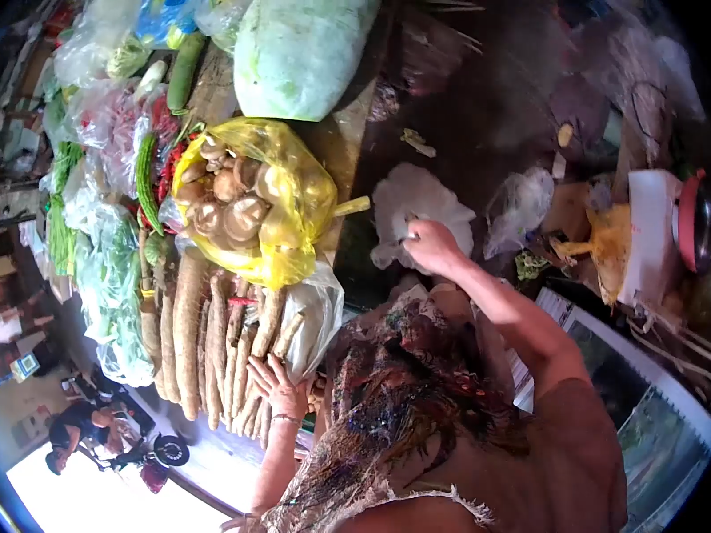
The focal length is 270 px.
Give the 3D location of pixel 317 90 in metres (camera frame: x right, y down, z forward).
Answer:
(-0.048, -0.239, 0.312)

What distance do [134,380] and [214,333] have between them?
1.311 feet

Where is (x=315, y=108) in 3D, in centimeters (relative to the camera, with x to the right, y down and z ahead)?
(-5.3, -22.1, 33.3)

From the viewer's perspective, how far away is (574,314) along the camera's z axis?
2.313 feet

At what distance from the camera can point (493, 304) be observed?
338mm

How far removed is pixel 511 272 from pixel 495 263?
84 millimetres

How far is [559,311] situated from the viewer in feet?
2.58

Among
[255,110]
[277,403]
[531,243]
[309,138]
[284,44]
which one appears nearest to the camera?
[284,44]

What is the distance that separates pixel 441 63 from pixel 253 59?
0.86 metres

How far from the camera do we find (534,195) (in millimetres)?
917

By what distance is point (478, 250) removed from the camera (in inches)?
41.80

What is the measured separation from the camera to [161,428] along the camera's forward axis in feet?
6.13

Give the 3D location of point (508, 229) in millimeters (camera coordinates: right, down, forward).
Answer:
(630, -149, 990)

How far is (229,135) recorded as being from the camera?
346mm

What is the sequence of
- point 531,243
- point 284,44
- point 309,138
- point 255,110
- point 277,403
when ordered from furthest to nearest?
point 531,243 → point 277,403 → point 309,138 → point 255,110 → point 284,44

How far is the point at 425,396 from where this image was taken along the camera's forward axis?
276 millimetres

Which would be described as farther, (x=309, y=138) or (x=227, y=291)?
(x=227, y=291)

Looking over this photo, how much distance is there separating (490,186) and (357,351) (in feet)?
2.77

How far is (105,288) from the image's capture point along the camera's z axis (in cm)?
53.4

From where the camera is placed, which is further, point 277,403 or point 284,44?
point 277,403

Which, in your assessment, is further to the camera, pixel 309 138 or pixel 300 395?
pixel 300 395

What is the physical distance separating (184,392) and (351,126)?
2.355ft

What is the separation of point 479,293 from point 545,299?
2.608 feet
